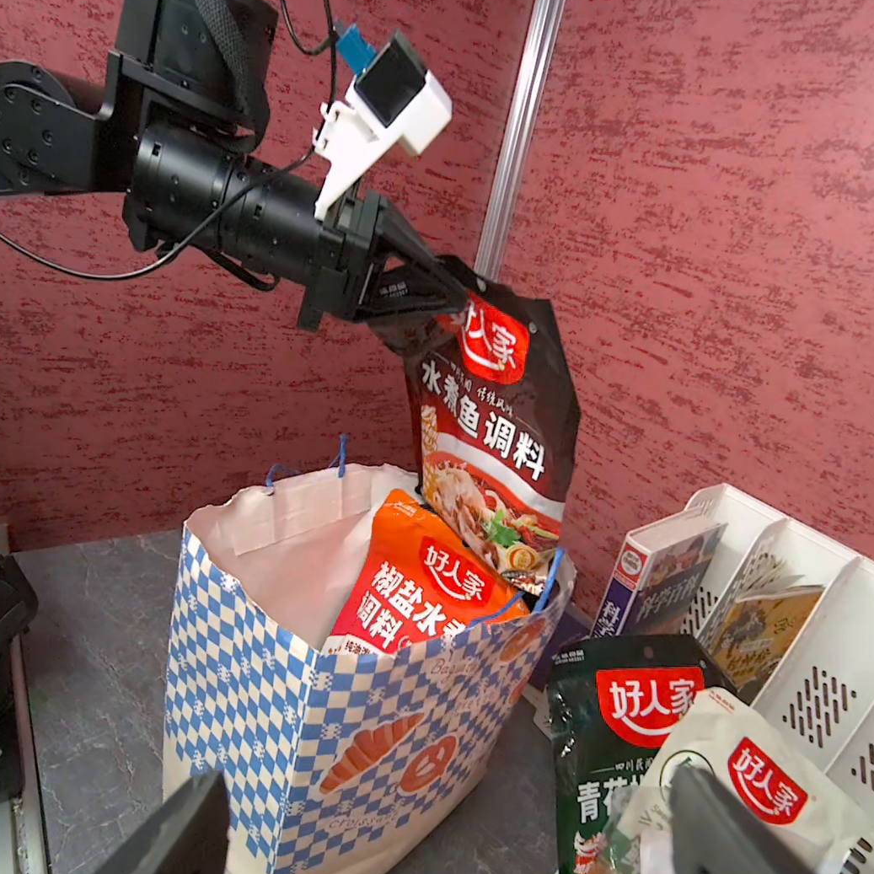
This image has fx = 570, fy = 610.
Question: Looking at the front of a transparency of this image, is the dark green packet at [604, 756] on the left or right of the orange packet at [423, 592]? Answer in JSON.
Answer: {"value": "right"}

Question: Trimming the image from the top edge downward, which of the black packet at [495, 427] or the orange packet at [423, 592] stays visible longer? Answer in JSON.
Answer: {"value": "the orange packet"}

Question: Were the orange packet at [423, 592] and the dark green packet at [604, 756] swapped, would the camera then see the dark green packet at [604, 756] to the right or left of the orange packet at [423, 592]? Answer in JSON.
Answer: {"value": "left"}

